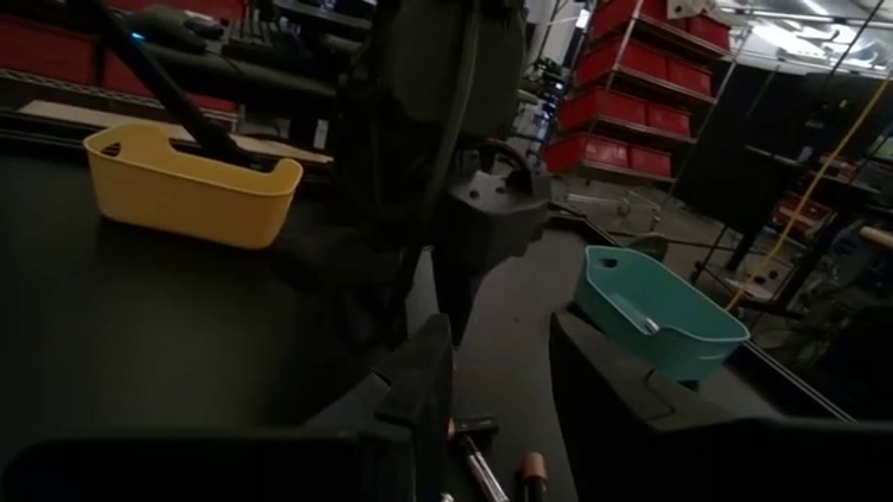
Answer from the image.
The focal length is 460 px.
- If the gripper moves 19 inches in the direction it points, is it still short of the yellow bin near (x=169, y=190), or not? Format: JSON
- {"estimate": false}
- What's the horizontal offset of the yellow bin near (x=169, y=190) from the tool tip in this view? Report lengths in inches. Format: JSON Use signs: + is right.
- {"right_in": -8.9}
